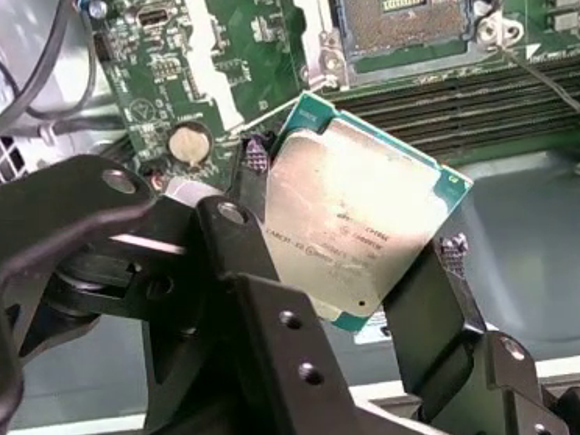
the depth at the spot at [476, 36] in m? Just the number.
0.282
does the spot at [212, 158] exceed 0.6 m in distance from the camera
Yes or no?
No.
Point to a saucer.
Not in the image.
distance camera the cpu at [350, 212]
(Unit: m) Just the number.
0.148
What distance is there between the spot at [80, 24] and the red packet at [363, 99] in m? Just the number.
Not visible.
